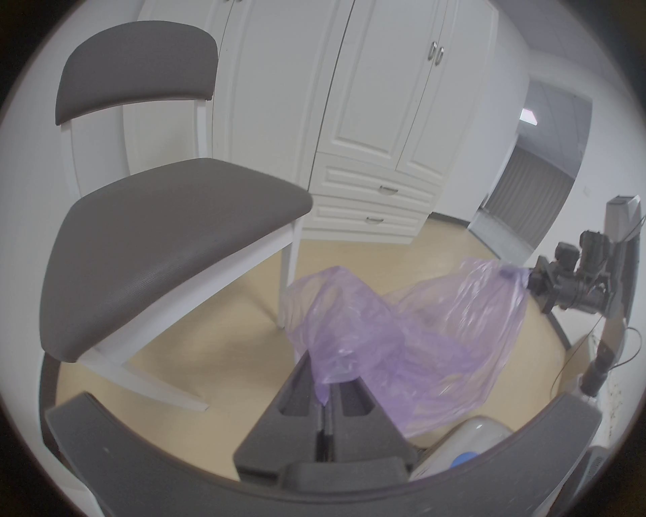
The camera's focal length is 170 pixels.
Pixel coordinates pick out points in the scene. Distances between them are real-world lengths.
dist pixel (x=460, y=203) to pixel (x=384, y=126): 72 inches
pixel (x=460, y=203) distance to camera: 68 inches
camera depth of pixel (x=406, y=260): 40 inches
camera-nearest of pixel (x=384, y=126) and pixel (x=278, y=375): pixel (x=278, y=375)
